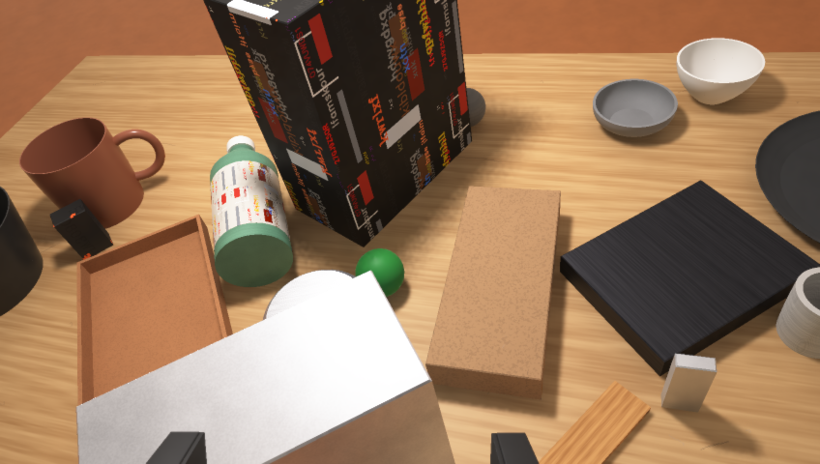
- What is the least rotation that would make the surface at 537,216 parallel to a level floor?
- Around 0 degrees.
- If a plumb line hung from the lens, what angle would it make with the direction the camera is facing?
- Around 43 degrees.
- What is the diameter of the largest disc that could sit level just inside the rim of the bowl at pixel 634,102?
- Around 76 mm.
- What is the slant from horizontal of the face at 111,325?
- Around 0 degrees.
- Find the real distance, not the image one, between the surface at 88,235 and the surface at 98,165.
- Around 72 mm.
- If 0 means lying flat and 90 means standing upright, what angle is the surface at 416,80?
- Around 90 degrees.
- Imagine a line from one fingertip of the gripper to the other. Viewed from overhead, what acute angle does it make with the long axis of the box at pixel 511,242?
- Around 76 degrees.
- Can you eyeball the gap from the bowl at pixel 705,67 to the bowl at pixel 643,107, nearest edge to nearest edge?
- Around 15 mm.
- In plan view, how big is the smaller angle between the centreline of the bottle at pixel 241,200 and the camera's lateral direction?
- Around 74 degrees.
